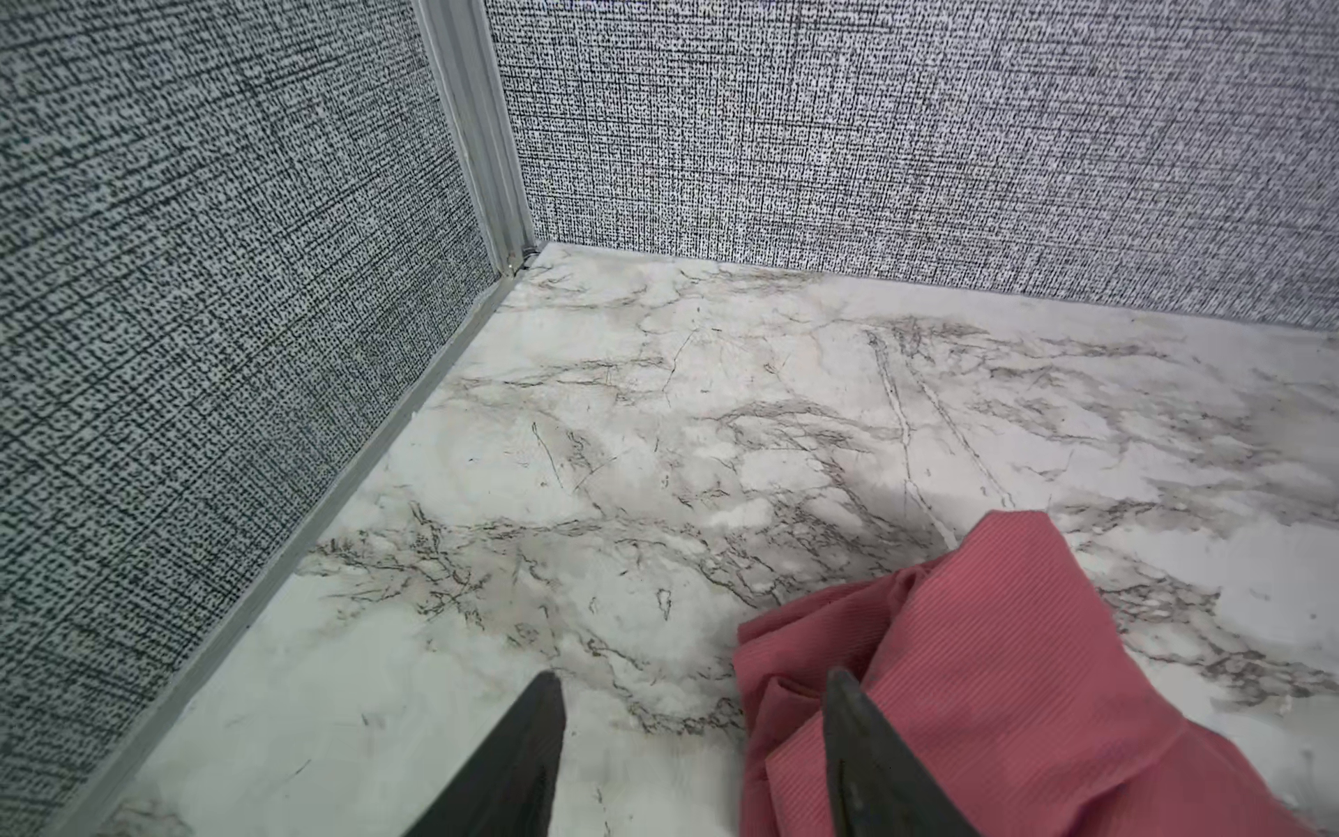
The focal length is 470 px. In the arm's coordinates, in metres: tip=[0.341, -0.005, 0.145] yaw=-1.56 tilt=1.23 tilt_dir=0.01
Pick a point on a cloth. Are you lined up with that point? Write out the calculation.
Cloth: at (978, 643)
Where the gripper would land, going straight down: (679, 809)
Offset right in the picture ≈ 0.106 m
Offset up in the picture ≈ 0.035 m
Picture right, in the arm's axes = (cos(yaw), sin(yaw)) = (cos(-1.56), sin(-1.56)) = (0.011, -1.000)
Picture up, in the arm's axes = (-sin(yaw), cos(yaw)) = (1.000, 0.011)
Move = offset right · picture right + offset up · picture up = 0.106 · (0.011, -1.000) + 0.035 · (1.000, 0.011) = (0.036, -0.106) m
Target = tip + move = (0.341, -0.005) + (0.036, -0.106) = (0.377, -0.111) m
Length of the move = √(0.036² + (-0.106)²) = 0.112 m
Lined up (within 0.02 m)? 0.112 ≥ 0.02, so no
